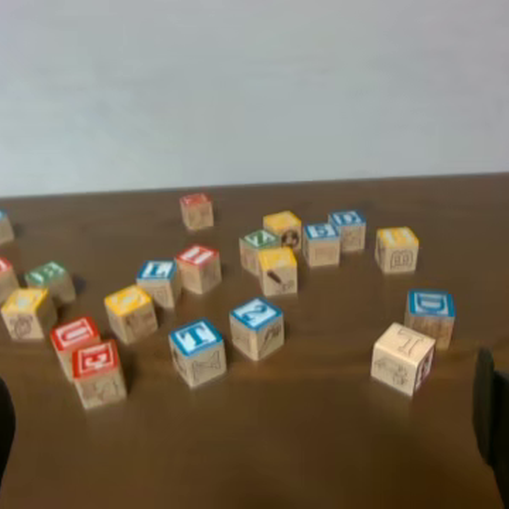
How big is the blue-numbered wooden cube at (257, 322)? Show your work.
Physical span: about 4.5 cm
Edge pixels: (257, 299), (257, 359)
Apparent span = 359 - 299 = 60 px
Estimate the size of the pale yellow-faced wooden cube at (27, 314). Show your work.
Physical span: about 4.1 cm
Edge pixels: (2, 314), (55, 314)
Apparent span = 55 - 2 = 53 px
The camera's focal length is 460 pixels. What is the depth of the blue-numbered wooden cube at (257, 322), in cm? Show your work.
Depth = focal length * physical span / apparent span = 460 * 4.5 / 60 = 34.5 cm
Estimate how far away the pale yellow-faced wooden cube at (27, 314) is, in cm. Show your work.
Depth = focal length * physical span / apparent span = 460 * 4.1 / 53 = 35.6 cm
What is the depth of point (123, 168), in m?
0.62
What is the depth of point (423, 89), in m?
0.55
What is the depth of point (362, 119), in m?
0.57
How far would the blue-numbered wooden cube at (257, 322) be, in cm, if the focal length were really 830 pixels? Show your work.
Depth = focal length * physical span / apparent span = 830 * 4.5 / 60 = 62.2 cm
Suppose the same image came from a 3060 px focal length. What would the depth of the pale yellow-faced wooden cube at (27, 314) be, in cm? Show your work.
Depth = focal length * physical span / apparent span = 3060 * 4.1 / 53 = 236.7 cm
